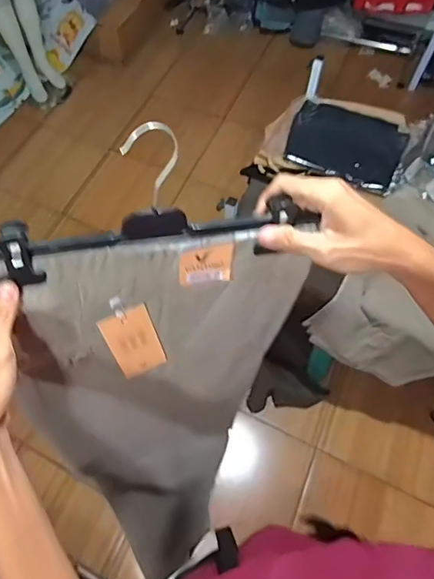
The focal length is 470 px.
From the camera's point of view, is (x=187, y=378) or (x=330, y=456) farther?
(x=330, y=456)

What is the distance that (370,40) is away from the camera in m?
2.154

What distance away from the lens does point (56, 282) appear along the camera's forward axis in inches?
16.28

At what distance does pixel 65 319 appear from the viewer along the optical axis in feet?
1.472

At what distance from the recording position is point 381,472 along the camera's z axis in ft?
5.000

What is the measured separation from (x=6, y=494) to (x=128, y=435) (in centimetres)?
33.3

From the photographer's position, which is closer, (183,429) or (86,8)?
(183,429)

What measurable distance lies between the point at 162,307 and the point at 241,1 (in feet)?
7.185

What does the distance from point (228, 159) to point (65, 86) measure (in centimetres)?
88.7

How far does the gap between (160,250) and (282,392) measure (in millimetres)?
1178

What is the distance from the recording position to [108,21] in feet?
6.687

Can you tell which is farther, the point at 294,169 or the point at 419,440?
the point at 419,440

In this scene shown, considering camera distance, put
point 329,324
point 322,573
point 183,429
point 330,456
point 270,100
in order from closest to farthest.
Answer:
point 322,573
point 183,429
point 329,324
point 330,456
point 270,100

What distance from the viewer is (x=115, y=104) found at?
7.310 ft

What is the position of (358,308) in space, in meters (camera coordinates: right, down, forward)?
(0.327, 0.034, 1.203)

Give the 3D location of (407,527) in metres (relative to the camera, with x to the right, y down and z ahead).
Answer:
(0.461, 0.583, 1.370)

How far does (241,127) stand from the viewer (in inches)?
78.01

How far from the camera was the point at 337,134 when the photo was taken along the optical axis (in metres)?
1.434

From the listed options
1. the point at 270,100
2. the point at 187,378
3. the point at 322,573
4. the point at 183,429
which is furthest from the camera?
the point at 270,100

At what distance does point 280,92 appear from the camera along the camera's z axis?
2.014 m

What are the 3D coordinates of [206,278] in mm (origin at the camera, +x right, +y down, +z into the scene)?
(-14, -14, 481)

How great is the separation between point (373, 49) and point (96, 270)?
2223 mm

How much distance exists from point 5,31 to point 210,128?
3.199 ft
